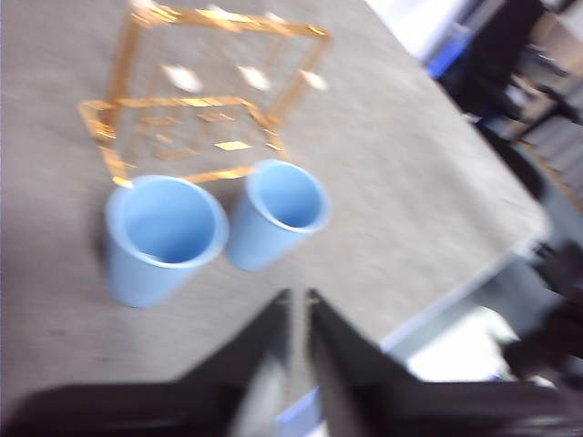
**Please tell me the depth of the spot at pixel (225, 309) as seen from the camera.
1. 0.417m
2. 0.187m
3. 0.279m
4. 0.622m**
1. 0.417m

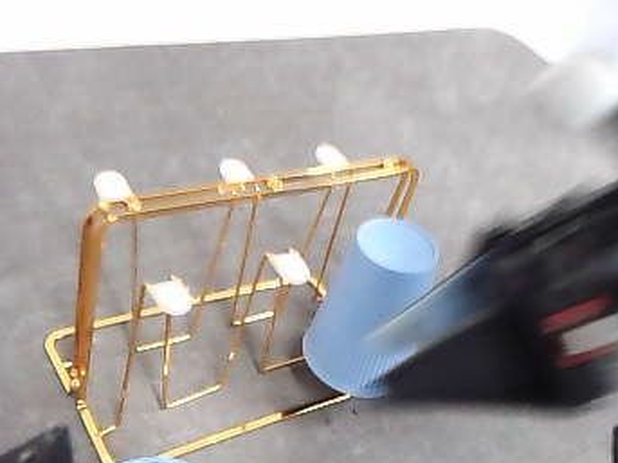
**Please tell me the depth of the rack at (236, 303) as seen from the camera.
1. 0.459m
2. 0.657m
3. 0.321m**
2. 0.657m

